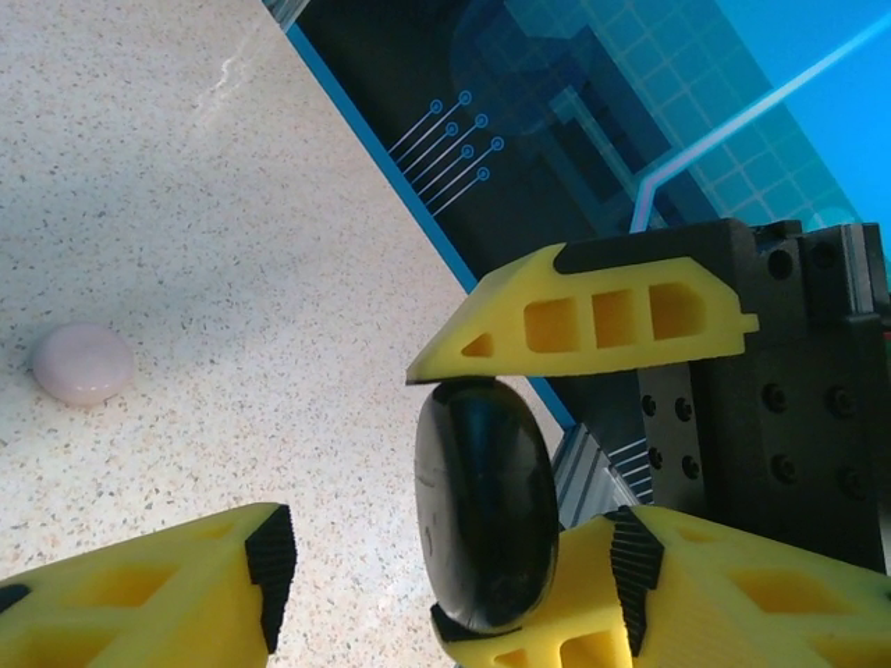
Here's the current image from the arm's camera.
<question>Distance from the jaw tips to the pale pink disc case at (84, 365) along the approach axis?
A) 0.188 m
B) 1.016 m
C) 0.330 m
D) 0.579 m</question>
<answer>A</answer>
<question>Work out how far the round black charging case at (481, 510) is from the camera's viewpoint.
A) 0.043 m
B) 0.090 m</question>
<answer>B</answer>
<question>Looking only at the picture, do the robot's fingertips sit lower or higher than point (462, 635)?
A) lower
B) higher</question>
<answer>B</answer>
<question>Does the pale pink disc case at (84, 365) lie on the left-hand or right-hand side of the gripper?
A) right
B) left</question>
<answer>B</answer>
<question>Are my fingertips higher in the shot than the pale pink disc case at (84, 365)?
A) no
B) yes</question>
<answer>A</answer>
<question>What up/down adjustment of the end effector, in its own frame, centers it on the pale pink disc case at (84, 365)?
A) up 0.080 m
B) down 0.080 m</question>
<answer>B</answer>
